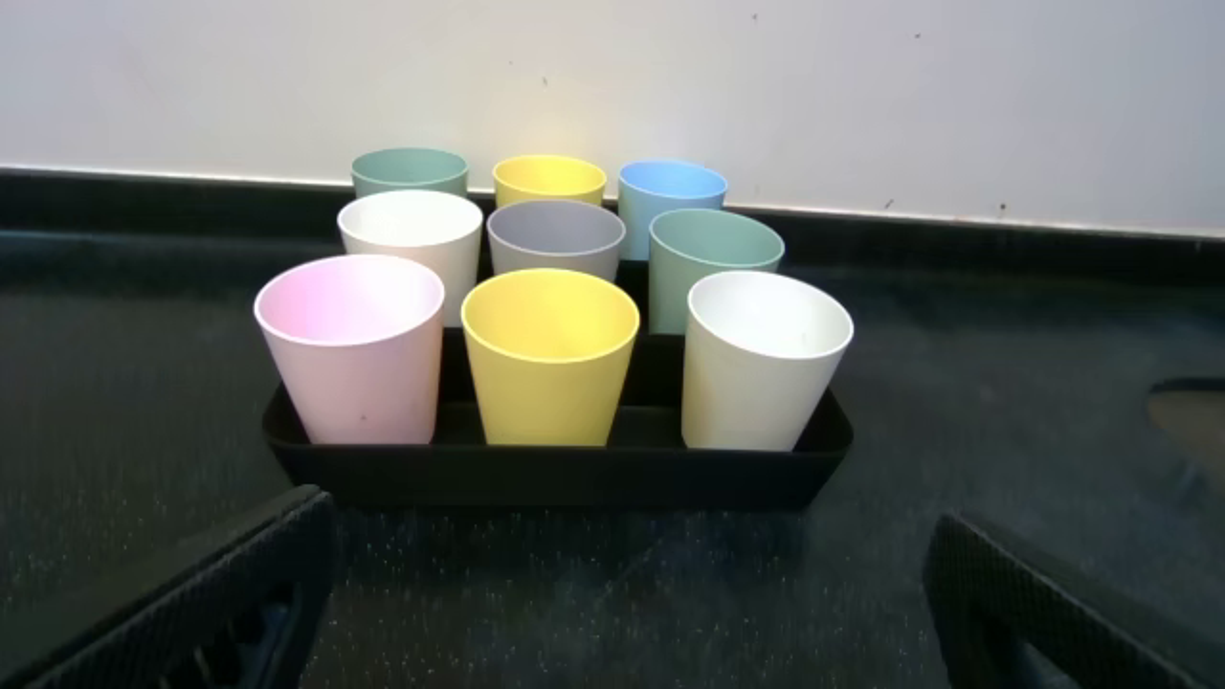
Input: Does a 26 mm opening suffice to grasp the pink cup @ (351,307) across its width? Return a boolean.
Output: False
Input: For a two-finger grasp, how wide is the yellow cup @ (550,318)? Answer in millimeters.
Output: 64 mm.
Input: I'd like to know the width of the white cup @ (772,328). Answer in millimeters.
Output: 62 mm.
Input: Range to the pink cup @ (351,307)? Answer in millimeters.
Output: 279 mm.
